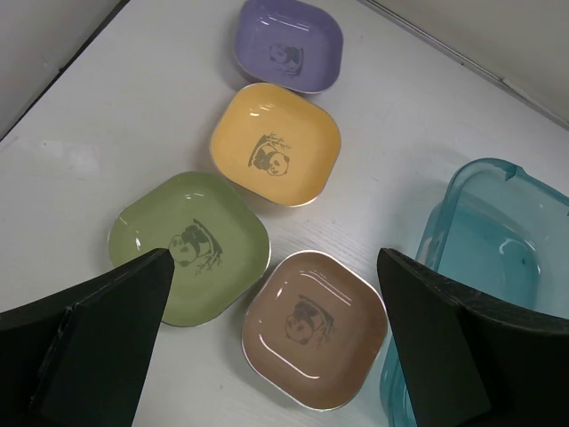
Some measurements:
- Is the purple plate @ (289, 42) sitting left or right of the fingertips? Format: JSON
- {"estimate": "right"}
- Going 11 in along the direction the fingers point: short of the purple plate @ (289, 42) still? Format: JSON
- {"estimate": true}
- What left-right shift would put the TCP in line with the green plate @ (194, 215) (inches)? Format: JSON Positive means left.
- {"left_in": 3.8}
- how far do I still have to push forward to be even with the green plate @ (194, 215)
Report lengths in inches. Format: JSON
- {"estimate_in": 6.6}
